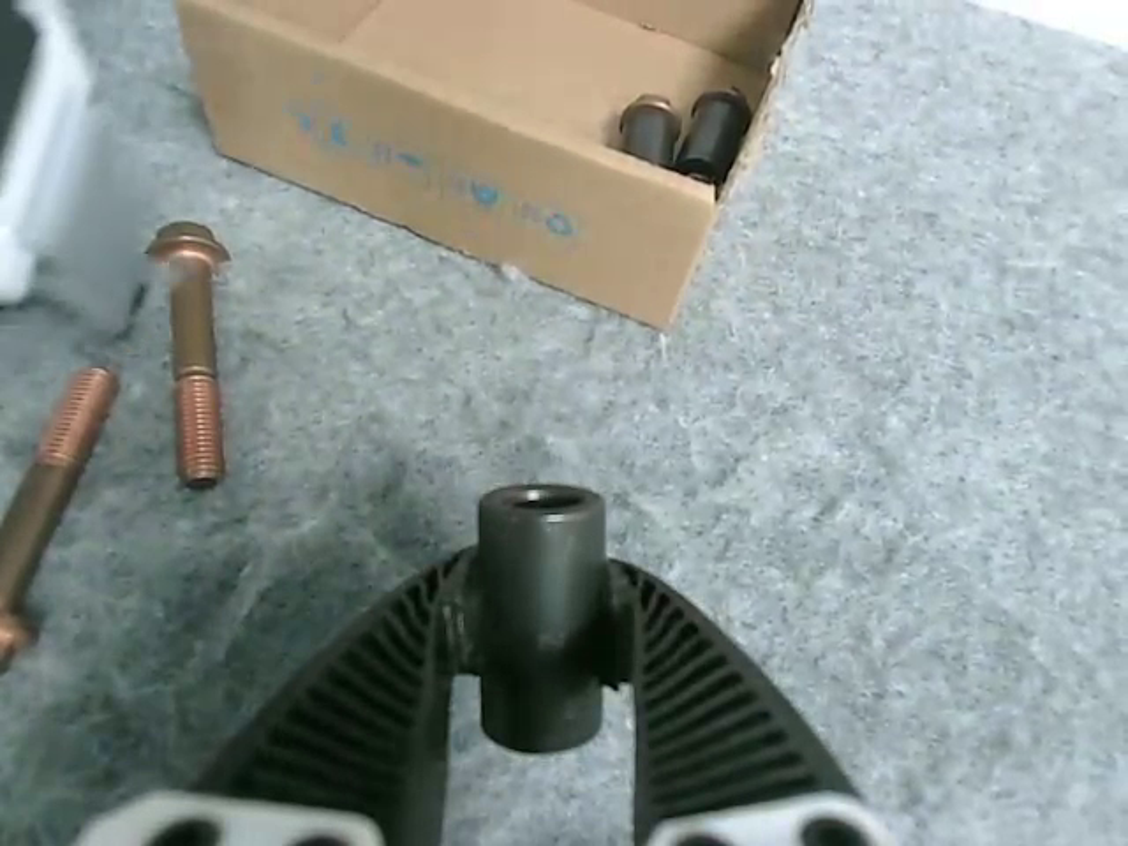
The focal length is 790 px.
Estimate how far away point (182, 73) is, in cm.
26.5
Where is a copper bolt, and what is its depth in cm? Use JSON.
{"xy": [185, 247], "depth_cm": 20.9}
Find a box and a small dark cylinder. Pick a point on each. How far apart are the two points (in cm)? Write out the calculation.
Box: at (455, 118), depth ~ 20.0 cm
Small dark cylinder: at (541, 568), depth ~ 10.9 cm
Offset across the image ~ 10.0 cm
Depth offset = 20.0 - 10.9 = 9.1 cm
Total distance = sqrt(offset across the image**2 + depth offset**2) = sqrt(10.0**2 + 9.1**2) = 13.5 cm
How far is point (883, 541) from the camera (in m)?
0.207
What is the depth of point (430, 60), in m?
0.286
